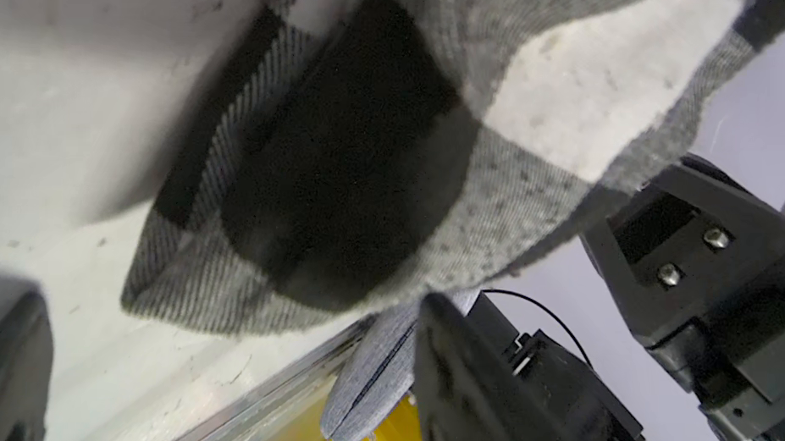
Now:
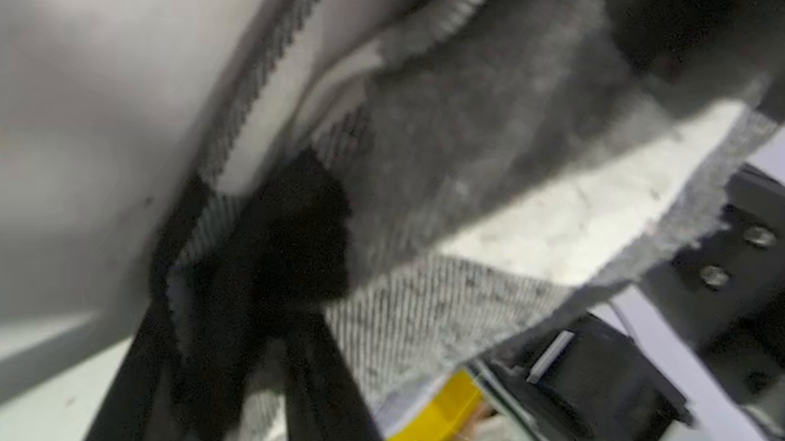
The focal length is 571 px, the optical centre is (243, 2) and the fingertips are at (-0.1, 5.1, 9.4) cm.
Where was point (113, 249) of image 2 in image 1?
[181, 48]
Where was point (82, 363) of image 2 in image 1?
[116, 216]
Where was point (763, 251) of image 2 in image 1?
[719, 252]
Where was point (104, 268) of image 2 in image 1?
[170, 69]
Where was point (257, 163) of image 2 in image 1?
[326, 1]
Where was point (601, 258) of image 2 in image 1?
[616, 151]
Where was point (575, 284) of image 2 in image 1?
[592, 181]
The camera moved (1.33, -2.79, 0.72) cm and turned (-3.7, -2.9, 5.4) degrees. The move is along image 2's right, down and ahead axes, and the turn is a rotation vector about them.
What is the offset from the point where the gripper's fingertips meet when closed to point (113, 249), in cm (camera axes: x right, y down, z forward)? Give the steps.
Match in image 1: (181, 48)
Lens distortion: small
With the camera's turn undone = (181, 48) rotated by (3.7, 2.9, -5.4) degrees = (213, 15)
Disparity in y = 15 - 249 = -234 px
Pixels from centre = 15 - 2 = 13 px
Depth = (focal length * move down - pixels from centre * move ahead) / disparity = (571 * (-2.79) - 13 * 0.72) / (-234) = (-1593.09 - 9.36) / (-234) = -1602.45 / (-234) = 6.8 cm
Right of the camera ≈ -1.6 cm
Down from the camera ≈ 2.8 cm
From the fingertips = (right, down, depth) - fingertips = (-1.6, 2.8, 6.8) - (-0.1, 5.1, 9.4) = (-1.5, -2.3, -2.6) cm
Between the fingers? no
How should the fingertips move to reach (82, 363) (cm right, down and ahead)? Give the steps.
Match in image 1: (116, 216)
Lens distortion: small
With the camera's turn undone = (116, 216) rotated by (3.7, 2.9, -5.4) degrees = (167, 182)
Disparity in y = 182 - 363 = -181 px
Pixels from centre = 182 - 2 = 180 px
Depth = (focal length * move down - pixels from centre * move ahead) / disparity = (571 * (-2.79) - 180 * 0.72) / (-181) = (-1593.09 - 129.6) / (-181) = -1722.69 / (-181) = 9.5 cm
Right of the camera ≈ -2.7 cm
Down from the camera ≈ 5.6 cm
From the fingertips = (right, down, depth) - fingertips = (-2.7, 5.6, 9.5) - (-0.1, 5.1, 9.4) = (-2.6, 0.5, 0.1) cm
Between the fingers? maybe
